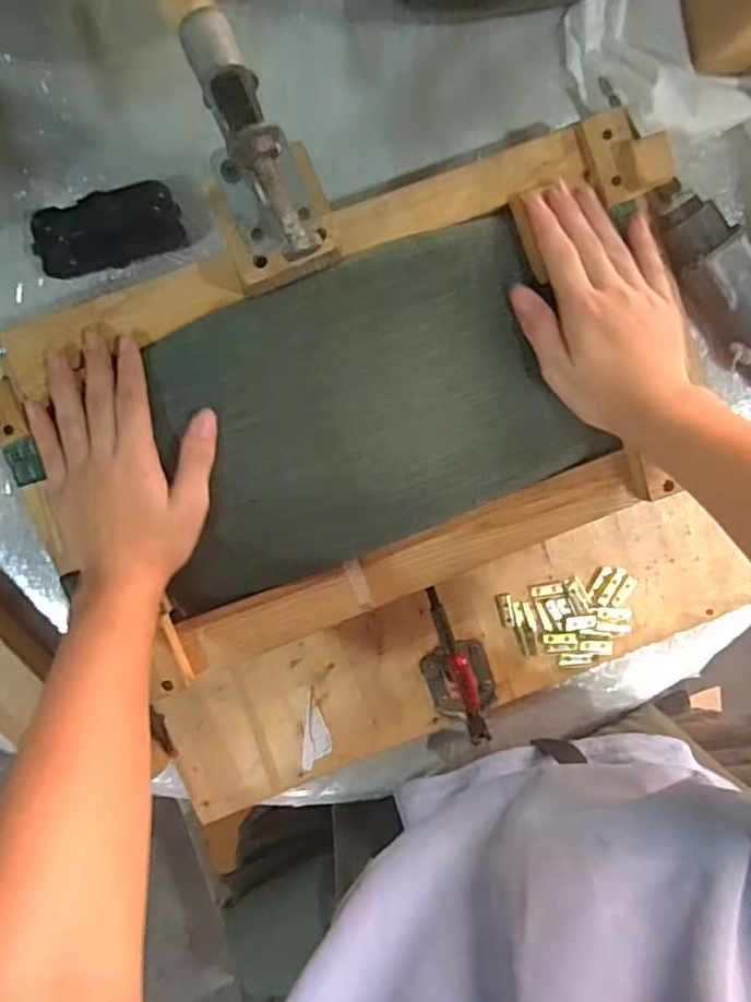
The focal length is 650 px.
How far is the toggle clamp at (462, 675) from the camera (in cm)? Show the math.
Edges: (432, 586), (478, 744)
Actual span: about 13.3 cm
Span in pixels = sqrt((478 - 432)^2 + (744 - 586)^2) = 165 px
Depth = focal length * actual span / span in pixels = 650 * 13.3 / 165 = 52.4 cm
